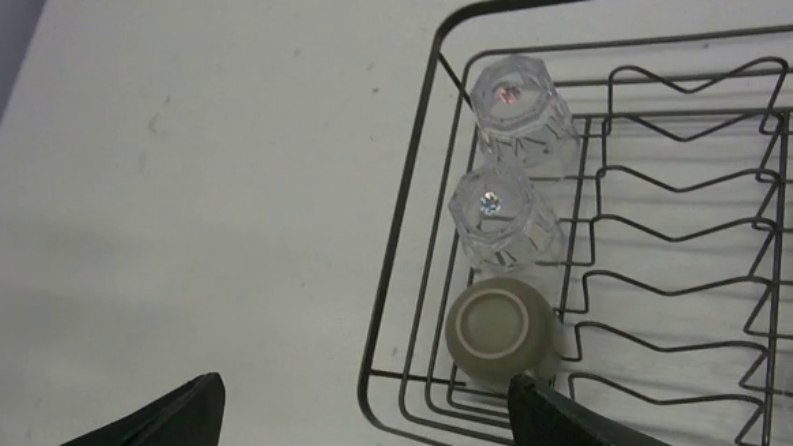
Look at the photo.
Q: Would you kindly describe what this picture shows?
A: A dark wire dish rack on a white surface holds two clear faceted glasses and an upside-down olive-green cup, with the dark tips of a gripper at the bottom edge.
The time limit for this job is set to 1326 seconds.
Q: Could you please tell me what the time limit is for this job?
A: The time limit for this job is 1326 seconds.
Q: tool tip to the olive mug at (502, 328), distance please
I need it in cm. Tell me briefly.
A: About 15.9 centimeters straight-line.
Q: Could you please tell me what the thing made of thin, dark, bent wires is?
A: A wire dish rack
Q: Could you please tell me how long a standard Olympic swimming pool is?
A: A standard Olympic swimming pool is 50 metres long.
